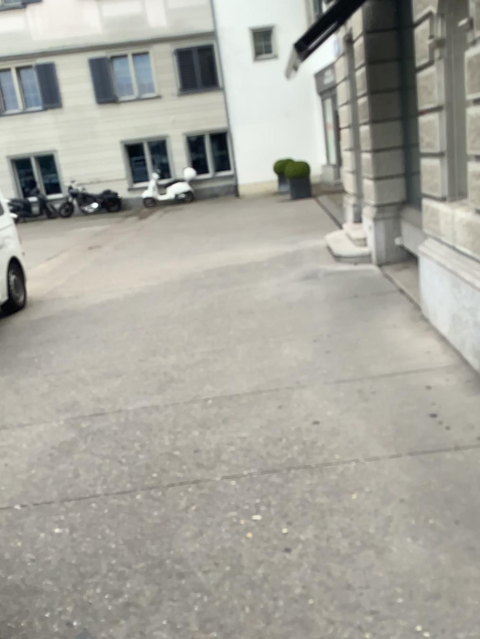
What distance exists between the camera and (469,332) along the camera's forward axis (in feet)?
13.8

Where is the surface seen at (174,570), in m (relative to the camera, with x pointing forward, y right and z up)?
(2.66, -0.28, -1.06)

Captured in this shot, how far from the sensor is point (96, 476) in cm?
360

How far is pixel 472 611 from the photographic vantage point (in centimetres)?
215

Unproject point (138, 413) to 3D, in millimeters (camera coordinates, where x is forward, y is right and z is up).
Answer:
(4433, -713, -662)

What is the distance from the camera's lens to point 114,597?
8.39 feet

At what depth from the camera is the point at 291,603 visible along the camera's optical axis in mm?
2357

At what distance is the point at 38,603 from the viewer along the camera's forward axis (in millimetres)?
2599

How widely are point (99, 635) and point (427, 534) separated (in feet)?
4.49

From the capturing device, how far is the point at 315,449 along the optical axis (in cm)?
350

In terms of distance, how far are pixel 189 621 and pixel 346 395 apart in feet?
6.99

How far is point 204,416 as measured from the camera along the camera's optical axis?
13.8 ft

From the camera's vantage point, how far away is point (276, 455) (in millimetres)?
3504

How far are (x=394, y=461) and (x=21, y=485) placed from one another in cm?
210

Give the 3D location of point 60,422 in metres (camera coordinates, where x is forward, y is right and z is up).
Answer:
(4.50, -1.28, -0.73)
